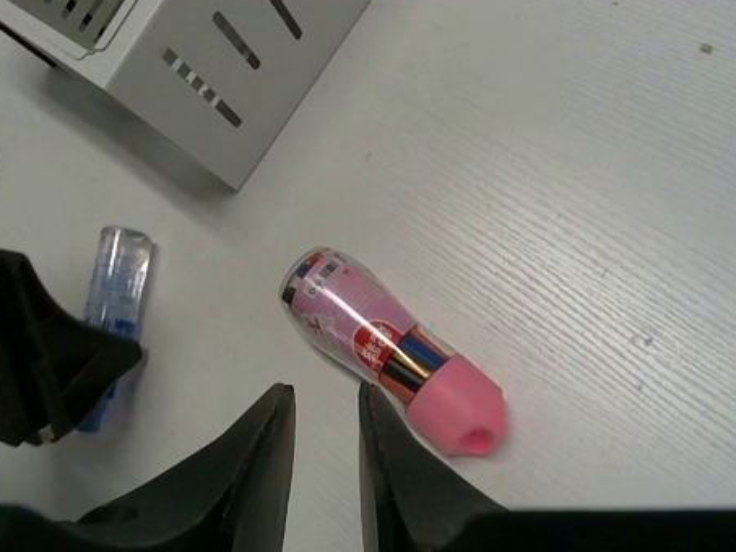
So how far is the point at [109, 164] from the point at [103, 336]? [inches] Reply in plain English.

About 6.0 inches apart.

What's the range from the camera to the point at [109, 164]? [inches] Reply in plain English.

Roughly 17.8 inches.

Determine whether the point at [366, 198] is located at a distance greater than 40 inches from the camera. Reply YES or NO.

NO

